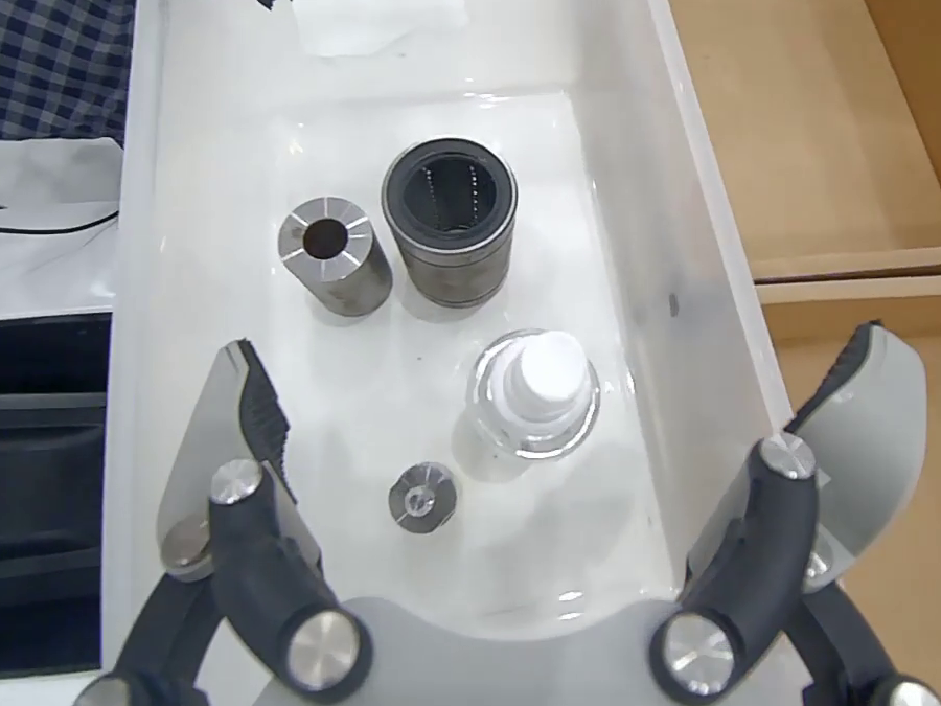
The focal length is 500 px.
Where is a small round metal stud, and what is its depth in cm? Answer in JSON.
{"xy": [422, 497], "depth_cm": 18.0}
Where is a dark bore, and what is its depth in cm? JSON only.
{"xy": [328, 249], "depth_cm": 21.1}
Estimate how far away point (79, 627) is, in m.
0.431
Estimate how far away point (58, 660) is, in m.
0.388
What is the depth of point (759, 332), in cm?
15.3
